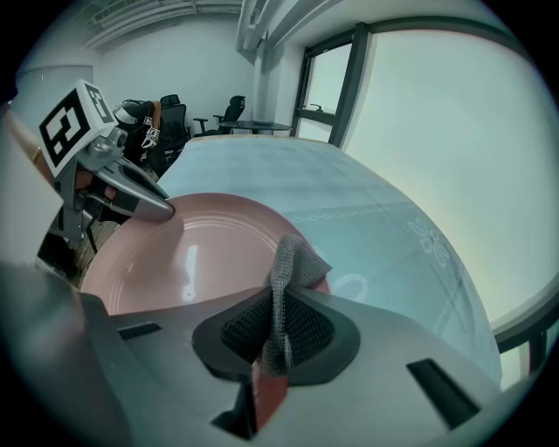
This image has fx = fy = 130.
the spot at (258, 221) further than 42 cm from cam no
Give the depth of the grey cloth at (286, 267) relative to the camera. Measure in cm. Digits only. 11.2
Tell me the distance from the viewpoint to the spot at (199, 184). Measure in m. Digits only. 0.238
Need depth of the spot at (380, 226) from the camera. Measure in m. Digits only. 0.226
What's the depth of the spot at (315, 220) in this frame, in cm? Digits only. 21.1
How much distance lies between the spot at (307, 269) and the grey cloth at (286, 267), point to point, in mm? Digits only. 22
